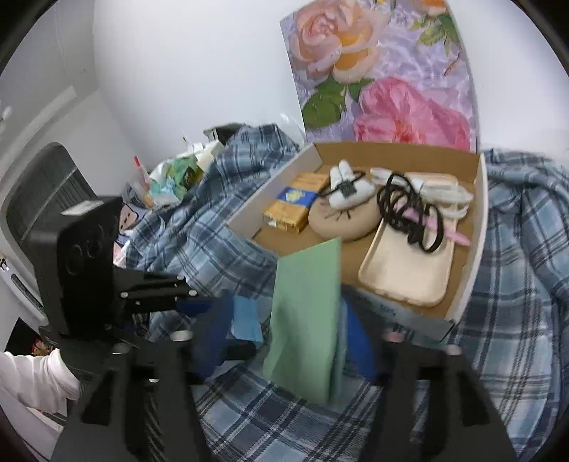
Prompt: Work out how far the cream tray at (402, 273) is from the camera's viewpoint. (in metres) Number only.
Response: 0.151

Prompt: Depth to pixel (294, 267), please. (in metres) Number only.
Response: 0.141

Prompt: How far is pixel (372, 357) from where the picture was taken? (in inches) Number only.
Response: 2.6

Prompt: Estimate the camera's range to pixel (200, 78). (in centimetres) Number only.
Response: 55.5

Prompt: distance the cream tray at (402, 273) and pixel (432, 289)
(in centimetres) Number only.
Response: 2.9

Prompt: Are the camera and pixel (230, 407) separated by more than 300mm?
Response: nope

